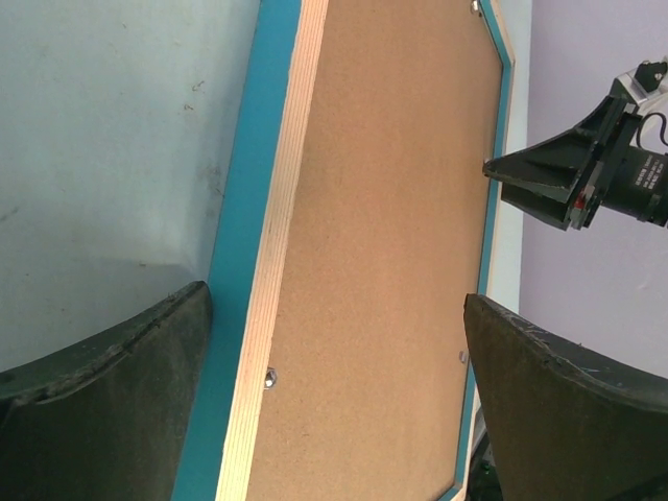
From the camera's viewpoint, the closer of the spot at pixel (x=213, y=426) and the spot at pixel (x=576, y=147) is the spot at pixel (x=213, y=426).
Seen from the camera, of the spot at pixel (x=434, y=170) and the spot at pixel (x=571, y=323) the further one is the spot at pixel (x=571, y=323).
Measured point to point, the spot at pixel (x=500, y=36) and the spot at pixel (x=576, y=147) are 0.137 metres apart.
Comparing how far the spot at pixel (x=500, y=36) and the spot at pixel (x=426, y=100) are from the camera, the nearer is the spot at pixel (x=426, y=100).
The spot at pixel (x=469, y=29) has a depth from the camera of 0.371 metres.
